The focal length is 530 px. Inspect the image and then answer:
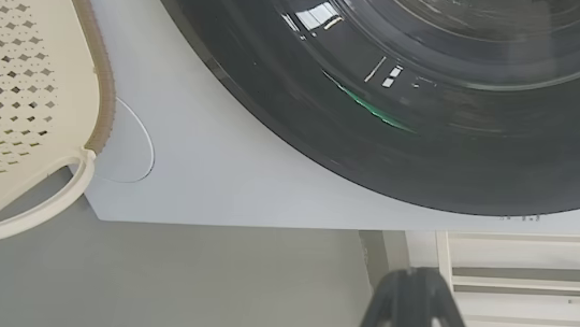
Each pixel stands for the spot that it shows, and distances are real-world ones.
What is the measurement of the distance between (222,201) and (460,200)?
23.5 centimetres

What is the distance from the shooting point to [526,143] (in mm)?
353

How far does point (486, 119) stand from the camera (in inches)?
14.23

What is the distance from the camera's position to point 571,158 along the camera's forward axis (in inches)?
13.36

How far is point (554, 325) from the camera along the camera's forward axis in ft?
5.216

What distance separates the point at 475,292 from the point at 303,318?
2.491ft

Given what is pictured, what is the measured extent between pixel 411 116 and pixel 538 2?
0.396 ft

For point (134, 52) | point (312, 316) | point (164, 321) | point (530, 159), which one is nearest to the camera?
point (530, 159)

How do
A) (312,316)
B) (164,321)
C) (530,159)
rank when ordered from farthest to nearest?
1. (312,316)
2. (164,321)
3. (530,159)

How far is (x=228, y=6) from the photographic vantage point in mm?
373

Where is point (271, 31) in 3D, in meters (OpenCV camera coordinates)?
(-0.011, -0.089, 0.376)

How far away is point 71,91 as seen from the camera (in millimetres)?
464

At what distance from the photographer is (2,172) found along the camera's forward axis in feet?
1.447

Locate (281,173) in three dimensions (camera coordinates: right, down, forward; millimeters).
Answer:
(-5, 10, 478)

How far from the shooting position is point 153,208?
1.840ft

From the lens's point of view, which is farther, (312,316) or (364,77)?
(312,316)

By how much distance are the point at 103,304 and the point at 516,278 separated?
129.1 centimetres

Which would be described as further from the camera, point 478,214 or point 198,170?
point 198,170

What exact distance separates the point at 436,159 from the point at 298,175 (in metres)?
0.139

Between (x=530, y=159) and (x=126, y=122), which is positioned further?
(x=126, y=122)

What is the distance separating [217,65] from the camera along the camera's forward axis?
0.390 meters

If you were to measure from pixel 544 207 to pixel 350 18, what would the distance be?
0.652 feet

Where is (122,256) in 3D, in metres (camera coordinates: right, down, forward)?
(-0.188, 0.110, 0.667)
